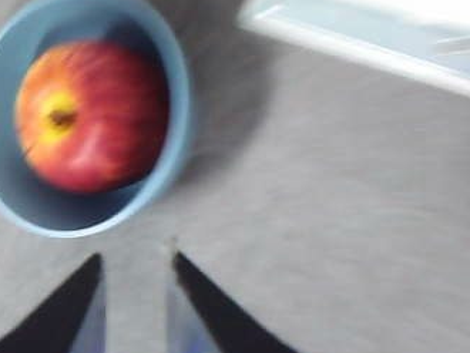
How far apart are the fingertips and the apple at x=93, y=97?

Around 165 mm

Distance the end effector must still advance to draw level with the blue bowl at x=87, y=10?

Around 209 mm

How far laterally do the gripper fingers have to travel to be aligned with the blue bowl at x=87, y=10?

Left 26 mm

